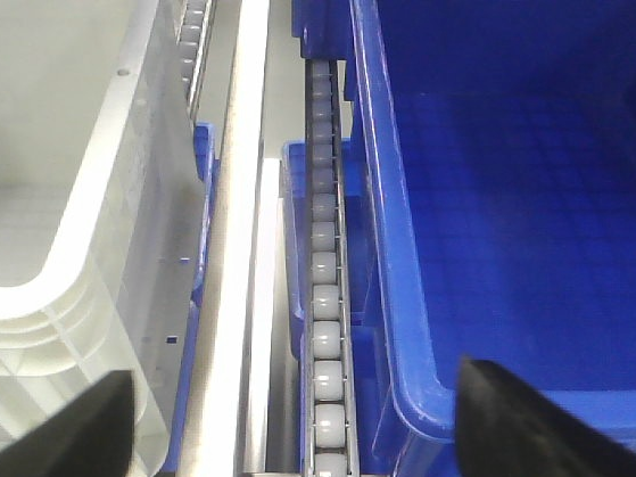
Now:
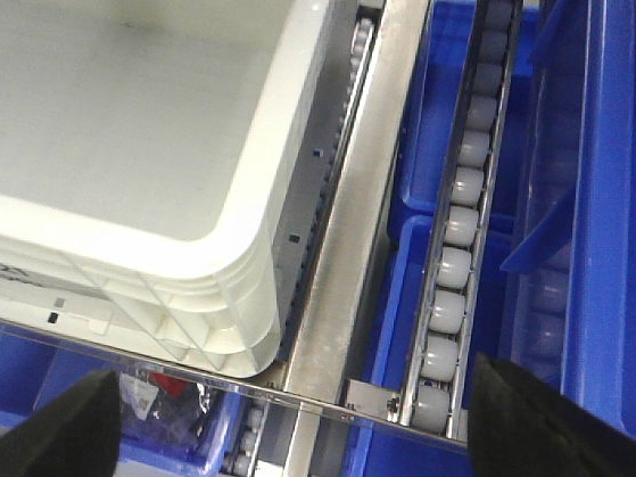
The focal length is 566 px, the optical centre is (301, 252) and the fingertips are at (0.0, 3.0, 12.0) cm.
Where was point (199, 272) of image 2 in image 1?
[29, 311]
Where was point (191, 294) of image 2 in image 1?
[30, 346]
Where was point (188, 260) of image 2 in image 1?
[17, 303]
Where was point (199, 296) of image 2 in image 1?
[40, 349]
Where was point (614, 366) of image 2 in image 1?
[425, 348]
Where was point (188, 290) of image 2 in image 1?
[25, 340]
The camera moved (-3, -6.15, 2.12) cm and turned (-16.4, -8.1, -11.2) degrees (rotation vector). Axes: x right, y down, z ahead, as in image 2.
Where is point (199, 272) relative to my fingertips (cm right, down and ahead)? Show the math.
Same point in image 1: (29, 311)
Lens distortion: small
With the camera's turn undone = (29, 311) rotated by (16.4, 8.1, 11.2) degrees = (126, 105)
Parallax in y = 105 - 272 = -167 px
Pixels from centre = 105 - 252 = -147 px
Depth = (focal length * move down - pixels from centre * move ahead) / parallax = (566 * (-6.15) - (-147) * 2.12) / (-167) = (-3480.9 - (-311.64)) / (-167) = -3169.26 / (-167) = 19.0 cm
Right of the camera = (x - centre x) * depth / focal length = (199 - 301) * 19.0 / 566 = -3.4 cm
Down from the camera = (y - centre y) * depth / focal length = (272 - 252) * 19.0 / 566 = 0.7 cm
From the fingertips = (right, down, depth) - fingertips = (-3.4, 0.7, 19.0) - (0.0, 3.0, 12.0) = (-3.4, -2.3, 7.0) cm
Between the fingers? no
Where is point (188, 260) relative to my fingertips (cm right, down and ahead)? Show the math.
Same point in image 1: (17, 303)
Lens distortion: small
With the camera's turn undone = (17, 303) rotated by (16.4, 8.1, 11.2) degrees = (116, 95)
Parallax in y = 95 - 260 = -165 px
Pixels from centre = 95 - 252 = -157 px
Depth = (focal length * move down - pixels from centre * move ahead) / parallax = (566 * (-6.15) - (-157) * 2.12) / (-165) = (-3480.9 - (-332.84)) / (-165) = -3148.06 / (-165) = 19.1 cm
Right of the camera = (x - centre x) * depth / focal length = (188 - 301) * 19.1 / 566 = -3.8 cm
Down from the camera = (y - centre y) * depth / focal length = (260 - 252) * 19.1 / 566 = 0.3 cm
From the fingertips = (right, down, depth) - fingertips = (-3.8, 0.3, 19.1) - (0.0, 3.0, 12.0) = (-3.8, -2.7, 7.1) cm
Between the fingers? no
